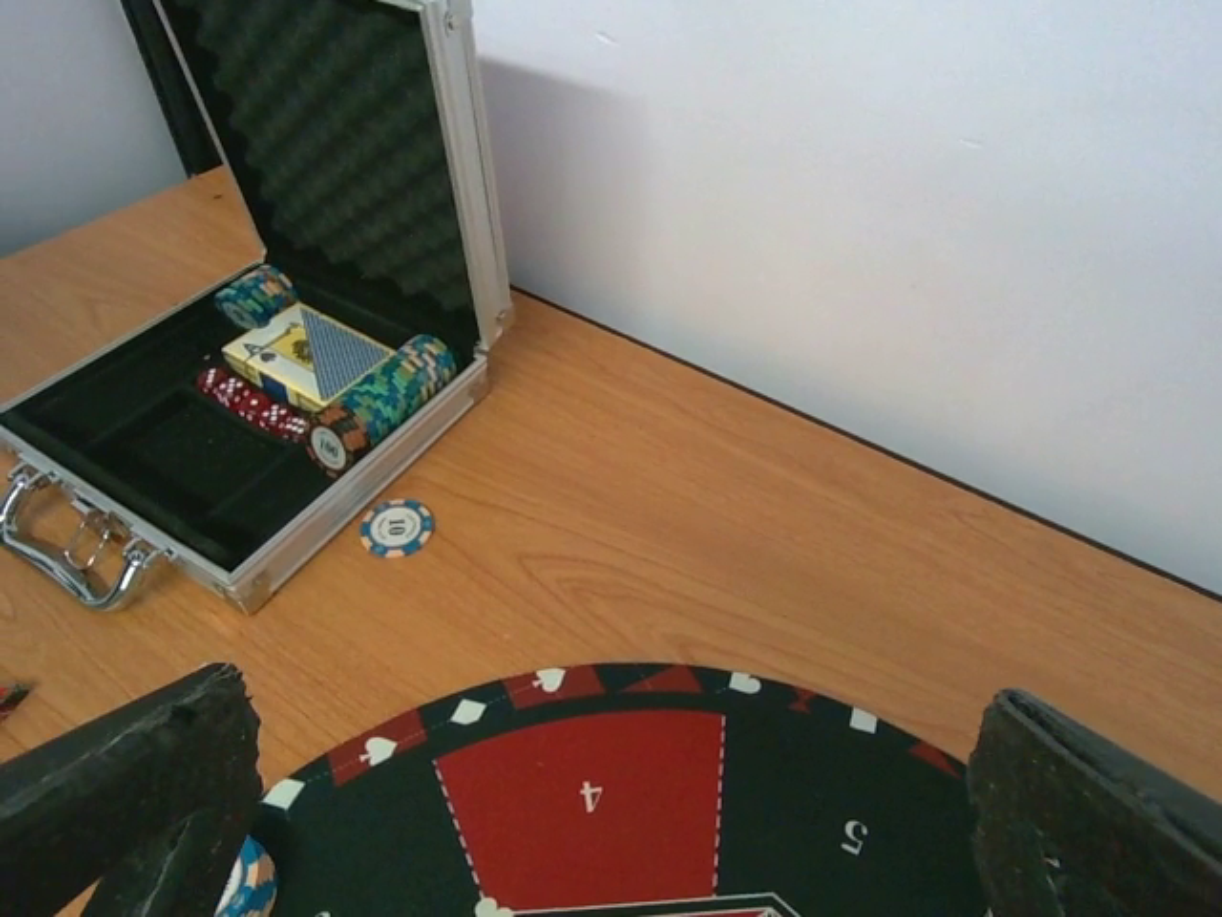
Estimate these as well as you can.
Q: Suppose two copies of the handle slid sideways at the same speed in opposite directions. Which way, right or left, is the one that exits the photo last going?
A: right
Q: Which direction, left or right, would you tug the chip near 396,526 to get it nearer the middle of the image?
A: right
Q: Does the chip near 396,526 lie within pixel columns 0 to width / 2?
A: yes
